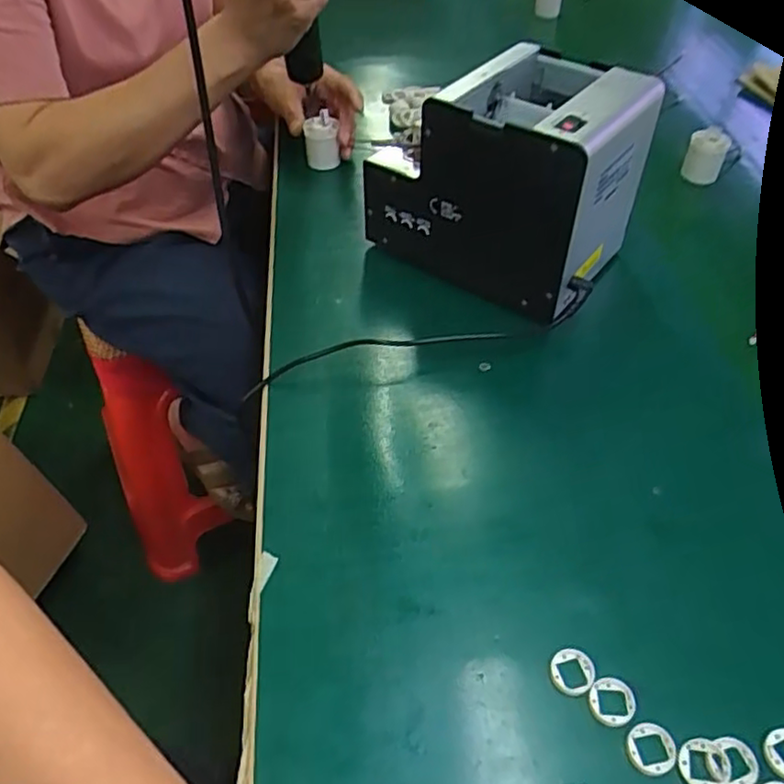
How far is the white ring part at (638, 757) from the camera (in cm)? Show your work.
Edges: (650, 722), (650, 776)
Real size ≈ 2.5 cm
Size in the image = 776 - 722 = 54 px
Focal length ≈ 680 px
Depth = focal length * real size / size in the image = 680 * 2.5 / 54 = 31.5 cm
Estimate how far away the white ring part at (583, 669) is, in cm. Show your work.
Edges: (572, 648), (572, 697)
Real size ≈ 2.5 cm
Size in the image = 697 - 648 = 49 px
Depth = focal length * real size / size in the image = 680 * 2.5 / 49 = 34.7 cm
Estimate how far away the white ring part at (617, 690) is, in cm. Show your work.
Edges: (612, 677), (612, 727)
Real size ≈ 2.5 cm
Size in the image = 727 - 677 = 50 px
Depth = focal length * real size / size in the image = 680 * 2.5 / 50 = 34.0 cm
